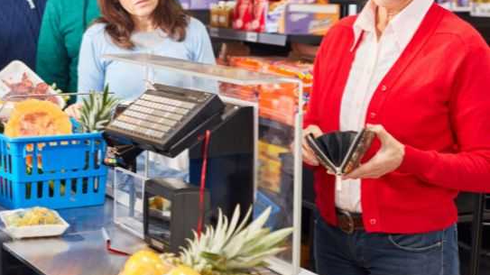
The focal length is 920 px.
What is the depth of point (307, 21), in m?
4.70
